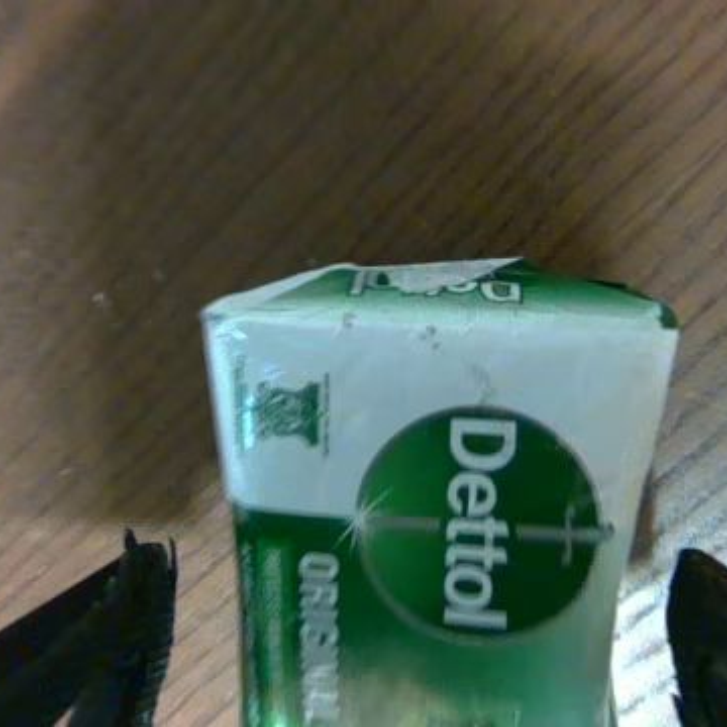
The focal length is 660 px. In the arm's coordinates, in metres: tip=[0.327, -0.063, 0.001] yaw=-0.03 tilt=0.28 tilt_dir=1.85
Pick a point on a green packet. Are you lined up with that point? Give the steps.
Green packet: at (441, 390)
Going straight down, the gripper lands at: (418, 601)
Error right in the picture ≈ 0.004 m
Error up in the picture ≈ 0.034 m
Picture right, in the arm's axes = (cos(yaw), sin(yaw)) = (cos(-0.03), sin(-0.03)) = (1.000, -0.030)
Picture up, in the arm's axes = (-sin(yaw), cos(yaw)) = (0.030, 1.000)
Move = error right × picture right + error up × picture up = 0.004 × (1.000, -0.030) + 0.034 × (0.030, 1.000) = (0.005, 0.034) m
Target = tip + move = (0.327, -0.063) + (0.005, 0.034) = (0.332, -0.029) m
Length of the move = √(0.005² + 0.034²) = 0.034 m
Lined up (within 0.02 m)? 0.034 ≥ 0.02, so no
